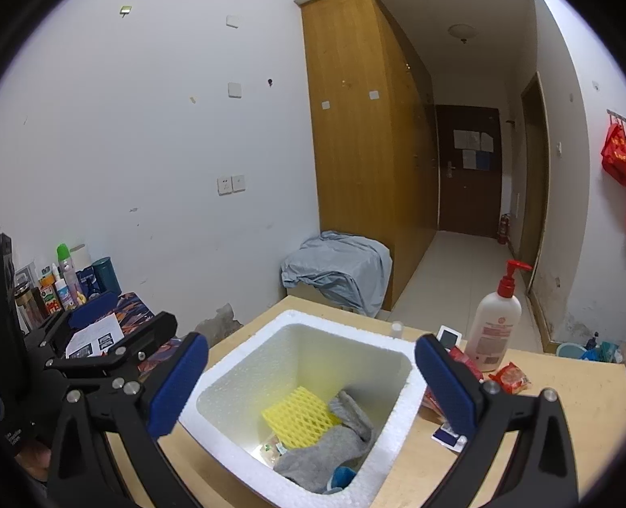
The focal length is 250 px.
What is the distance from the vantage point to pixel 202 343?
10.1 cm

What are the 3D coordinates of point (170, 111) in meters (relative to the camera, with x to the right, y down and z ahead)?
(-0.630, -0.643, 0.825)

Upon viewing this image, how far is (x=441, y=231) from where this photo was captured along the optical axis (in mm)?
3566

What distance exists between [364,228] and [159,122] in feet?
4.660

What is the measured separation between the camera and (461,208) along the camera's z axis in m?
3.347

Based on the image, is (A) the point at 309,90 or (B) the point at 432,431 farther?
(A) the point at 309,90

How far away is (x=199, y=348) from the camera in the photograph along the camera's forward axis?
0.098 m

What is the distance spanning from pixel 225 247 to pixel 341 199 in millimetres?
905

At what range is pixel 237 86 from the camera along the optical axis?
107.6 centimetres

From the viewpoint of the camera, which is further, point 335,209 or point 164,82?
point 335,209

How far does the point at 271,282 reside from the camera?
1544 millimetres

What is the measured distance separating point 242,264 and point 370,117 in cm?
121.3

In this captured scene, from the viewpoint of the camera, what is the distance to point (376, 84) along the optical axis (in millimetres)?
1279

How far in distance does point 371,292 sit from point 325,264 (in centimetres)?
33.8

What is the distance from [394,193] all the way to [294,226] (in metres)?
0.701

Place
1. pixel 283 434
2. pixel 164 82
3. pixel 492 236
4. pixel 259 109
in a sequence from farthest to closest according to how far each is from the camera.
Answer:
pixel 492 236 > pixel 259 109 > pixel 164 82 > pixel 283 434

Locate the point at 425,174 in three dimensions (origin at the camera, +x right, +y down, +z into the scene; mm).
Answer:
(1212, -873, 2371)

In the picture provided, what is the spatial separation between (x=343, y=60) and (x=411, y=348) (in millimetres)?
1819

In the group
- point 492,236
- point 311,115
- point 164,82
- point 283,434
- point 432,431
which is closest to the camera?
point 283,434

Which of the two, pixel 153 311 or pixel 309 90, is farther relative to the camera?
pixel 309 90

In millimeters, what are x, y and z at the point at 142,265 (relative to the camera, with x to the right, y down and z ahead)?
(-714, 40, 857)

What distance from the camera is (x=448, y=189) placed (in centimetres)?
338.4

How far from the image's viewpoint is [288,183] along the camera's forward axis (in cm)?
154.8
